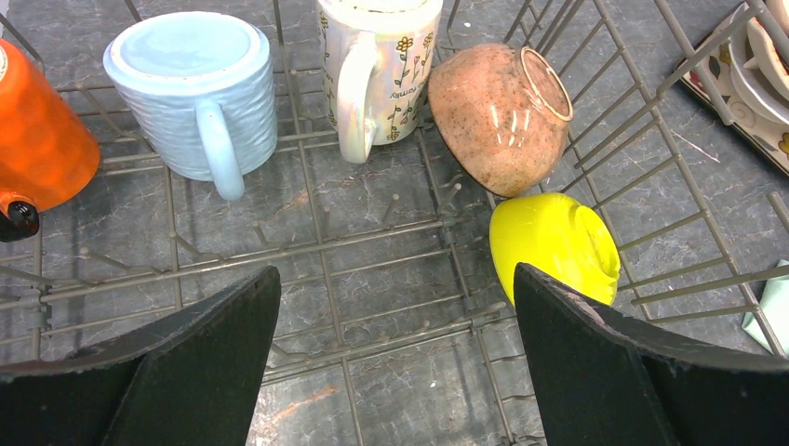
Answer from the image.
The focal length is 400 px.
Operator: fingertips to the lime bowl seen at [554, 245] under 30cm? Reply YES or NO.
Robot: YES
